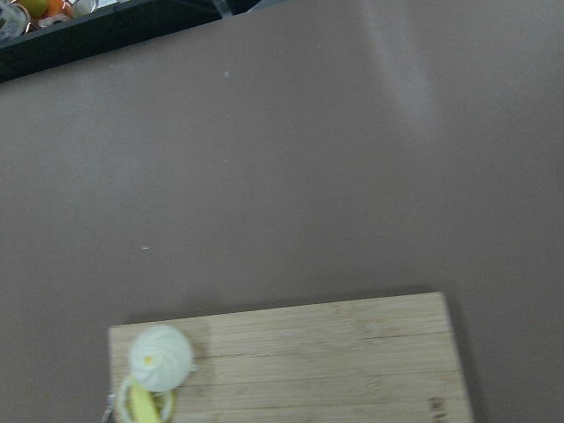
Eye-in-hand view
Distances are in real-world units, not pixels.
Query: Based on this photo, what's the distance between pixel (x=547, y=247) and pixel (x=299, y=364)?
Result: 23.8 cm.
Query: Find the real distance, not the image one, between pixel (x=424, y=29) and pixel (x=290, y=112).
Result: 16.0 cm.
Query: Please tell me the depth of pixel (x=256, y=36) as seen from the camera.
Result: 48.1 cm.
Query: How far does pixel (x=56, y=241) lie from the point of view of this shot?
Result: 49.2 cm.
